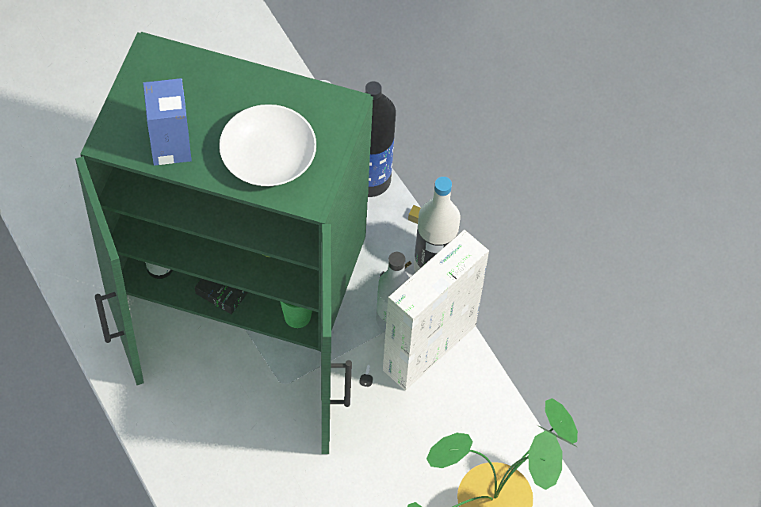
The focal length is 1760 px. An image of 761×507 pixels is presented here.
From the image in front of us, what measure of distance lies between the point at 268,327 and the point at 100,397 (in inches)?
13.16

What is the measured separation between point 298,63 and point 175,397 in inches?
30.65

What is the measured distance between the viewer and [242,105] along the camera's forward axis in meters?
2.960

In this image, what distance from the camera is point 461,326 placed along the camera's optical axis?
323.5cm

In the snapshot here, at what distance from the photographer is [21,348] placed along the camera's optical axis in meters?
3.979

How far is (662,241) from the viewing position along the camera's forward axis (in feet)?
13.682

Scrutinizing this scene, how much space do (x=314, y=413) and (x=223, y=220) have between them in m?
0.421

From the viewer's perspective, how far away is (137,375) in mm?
3183

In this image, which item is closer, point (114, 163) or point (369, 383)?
point (114, 163)

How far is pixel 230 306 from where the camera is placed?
326.4 cm

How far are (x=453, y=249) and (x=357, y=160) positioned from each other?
0.749 feet

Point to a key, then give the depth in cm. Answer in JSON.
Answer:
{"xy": [366, 378], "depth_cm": 324.2}

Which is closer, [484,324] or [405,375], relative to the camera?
[405,375]

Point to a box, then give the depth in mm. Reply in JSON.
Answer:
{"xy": [167, 121], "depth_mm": 2790}

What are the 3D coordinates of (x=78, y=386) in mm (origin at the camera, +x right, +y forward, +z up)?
(-676, 3936, -299)

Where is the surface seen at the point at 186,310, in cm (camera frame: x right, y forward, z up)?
(-36.4, 329.5, -10.8)

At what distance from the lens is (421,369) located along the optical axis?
322.0 centimetres

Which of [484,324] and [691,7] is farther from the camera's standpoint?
[691,7]

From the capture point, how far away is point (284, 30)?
4436mm
